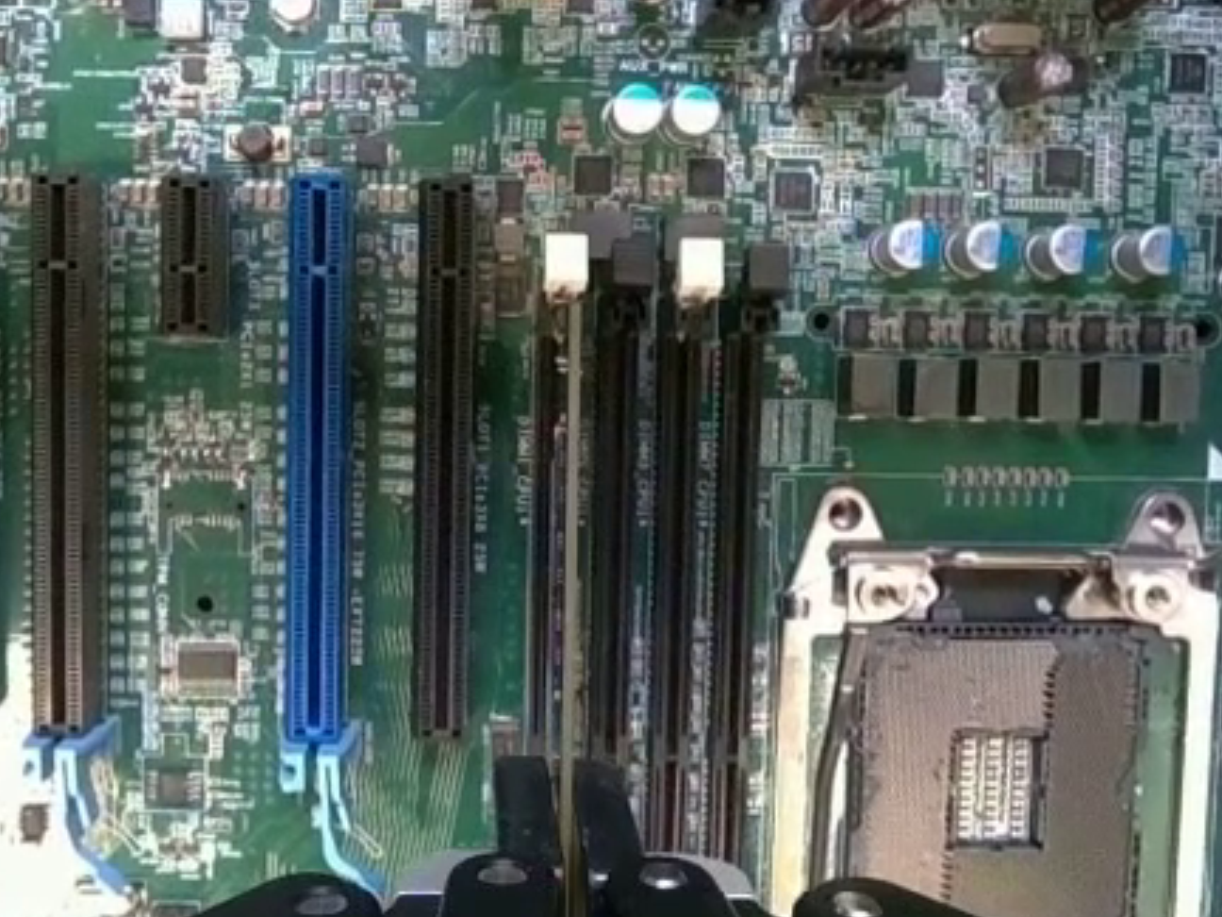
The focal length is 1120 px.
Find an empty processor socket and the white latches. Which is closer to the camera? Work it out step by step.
Empty processor socket: pixel (999, 765), depth ≈ 18.9 cm
White latches: pixel (564, 267), depth ≈ 16.7 cm
Comparison: 16.7 < 18.9
Closer to the camera: white latches
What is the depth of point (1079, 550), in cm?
18.8
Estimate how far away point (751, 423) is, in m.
0.183
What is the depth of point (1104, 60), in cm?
18.5
